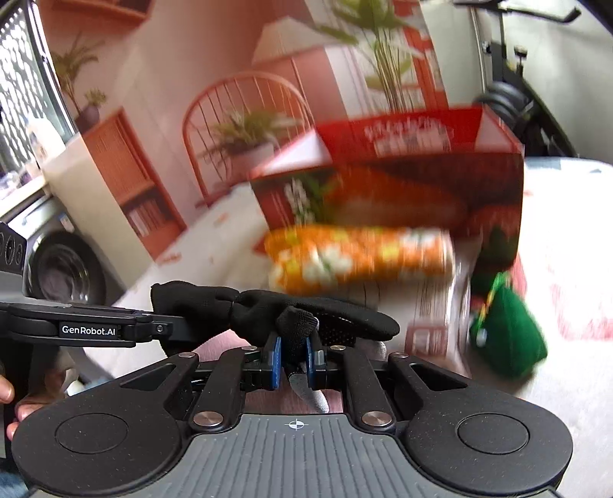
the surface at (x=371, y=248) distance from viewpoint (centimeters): 23
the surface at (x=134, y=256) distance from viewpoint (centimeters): 135
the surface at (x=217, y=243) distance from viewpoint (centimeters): 53
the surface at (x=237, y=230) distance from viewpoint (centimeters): 55
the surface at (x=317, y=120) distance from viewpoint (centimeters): 82
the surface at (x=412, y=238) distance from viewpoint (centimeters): 22
